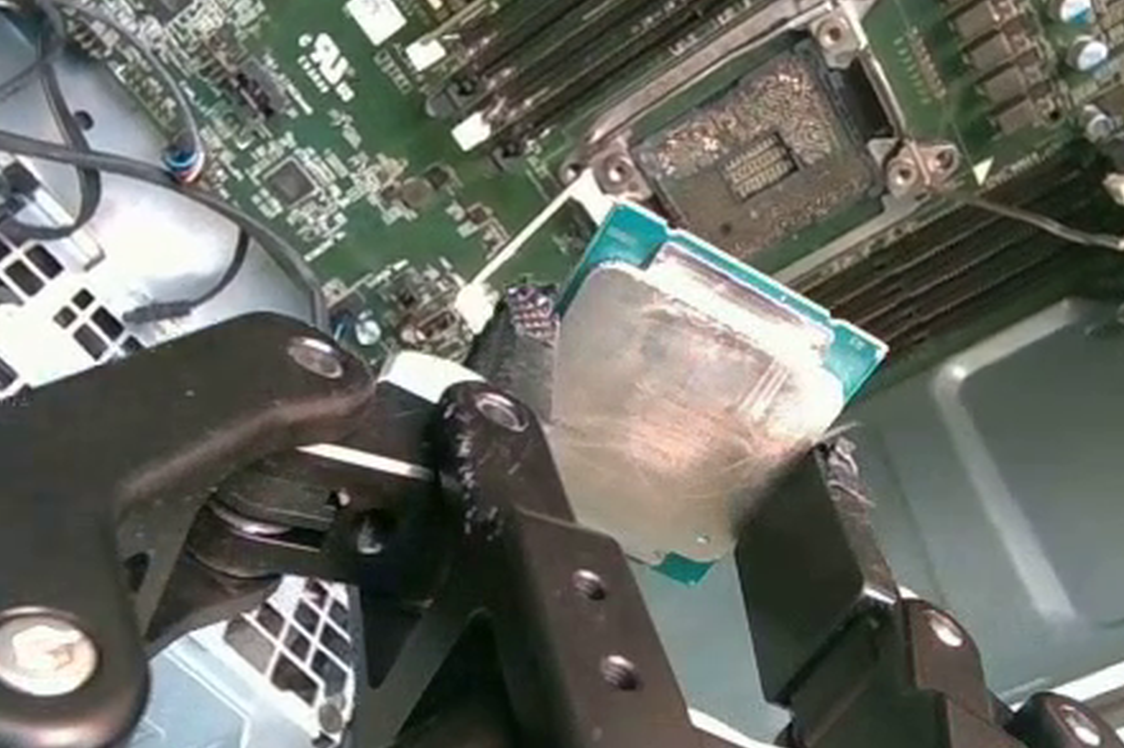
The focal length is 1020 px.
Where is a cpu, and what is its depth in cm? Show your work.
Position in the image: (685, 384)
Opposite edges: (554, 334), (783, 463)
Size in the image = sqrt((783 - 554)^2 + (463 - 334)^2) = 263 px
Actual size ≈ 3.9 cm
Depth = focal length * actual size / size in the image = 1020 * 3.9 / 263 = 15.1 cm
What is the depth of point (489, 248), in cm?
31.8
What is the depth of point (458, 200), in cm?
30.9
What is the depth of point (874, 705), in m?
0.110
